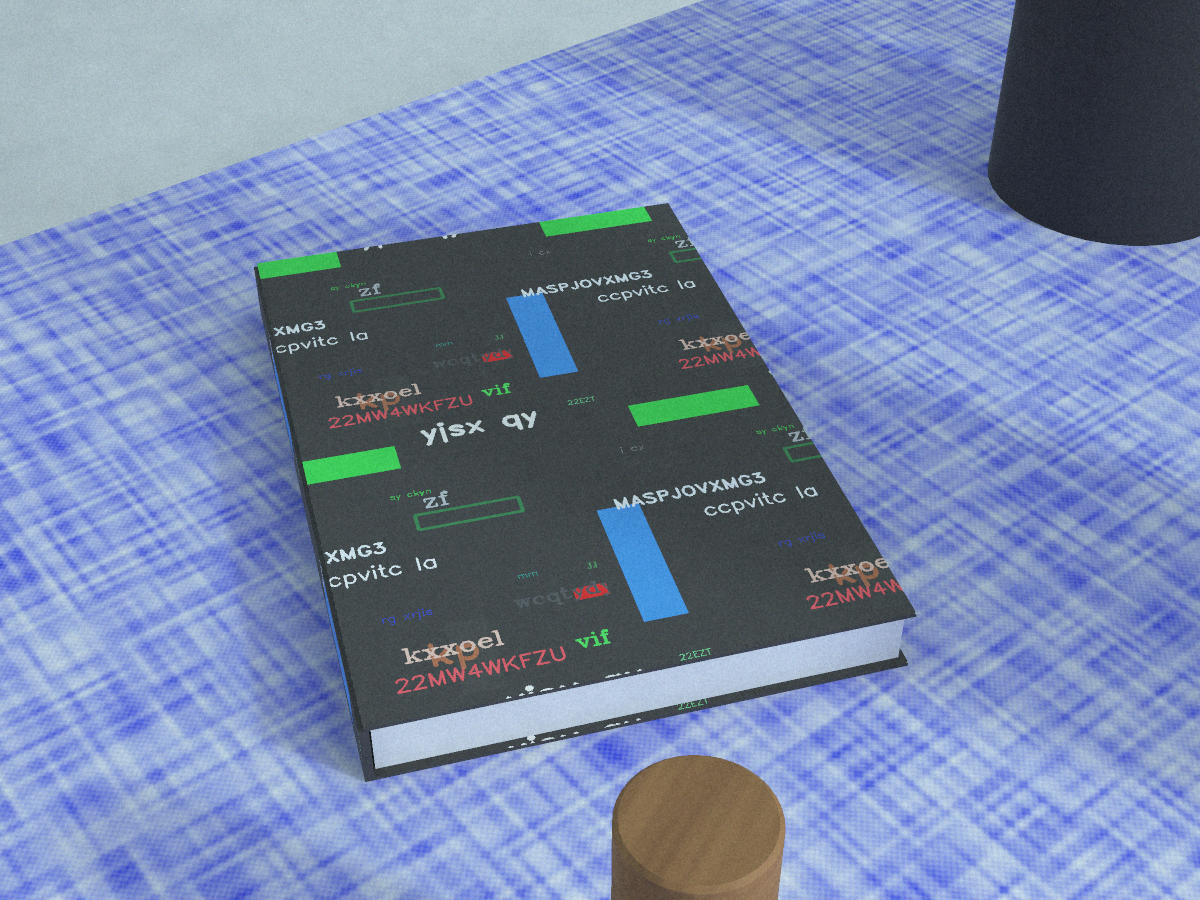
(1) What's the distance from my viewpoint to the book at (558,490)?
A. 71.1 cm B. 20.6 cm C. 38.3 cm
Solution: C
(2) Tell me how far into the scene pixel (294,812) sits, measured from the camera.
A. 19.6 cm B. 33.1 cm
Solution: B
(3) camera to pixel (666,633) distance pls
A. 34.7 cm B. 23.2 cm
Solution: A
(4) If I'm looking through this camera, how far away is pixel (687,402)?
A. 80.2 cm B. 40.8 cm
Solution: B
